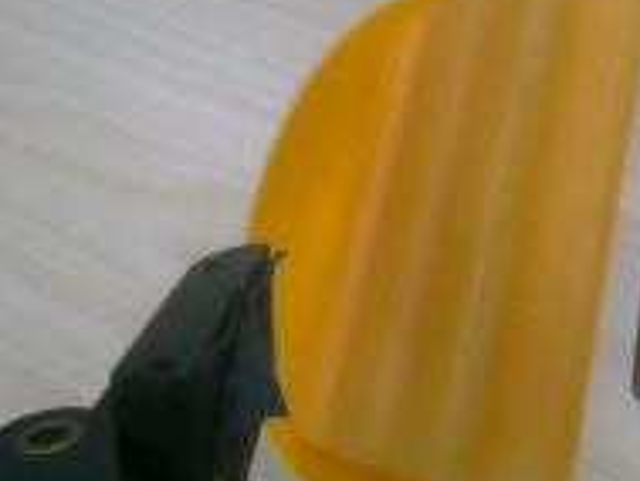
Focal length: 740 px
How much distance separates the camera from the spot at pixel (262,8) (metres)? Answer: 0.247 m.
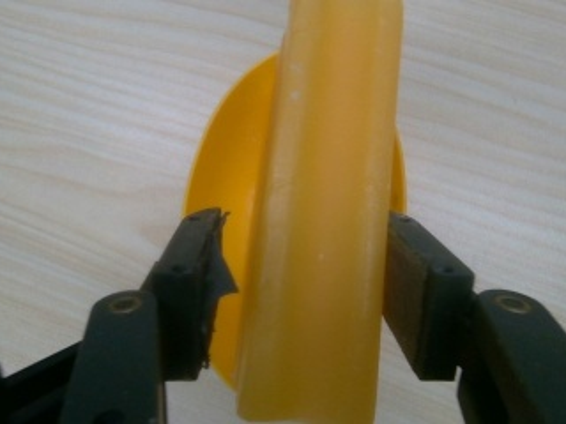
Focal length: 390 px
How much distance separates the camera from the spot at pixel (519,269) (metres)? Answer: 0.184 m.
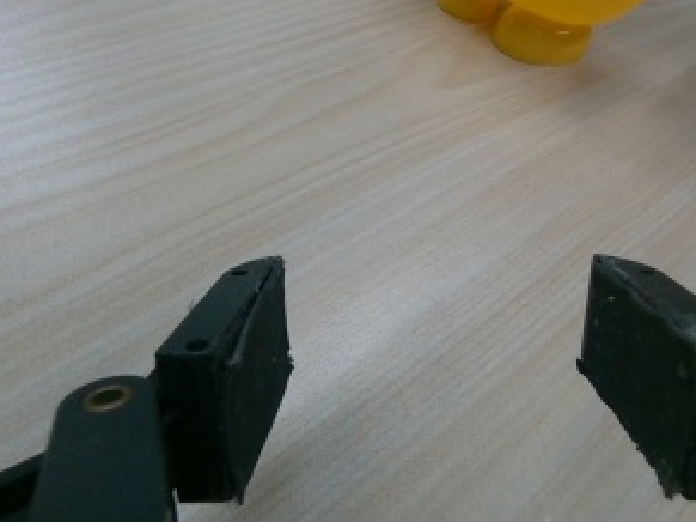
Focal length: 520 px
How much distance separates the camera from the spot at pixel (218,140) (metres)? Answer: 0.183 m.
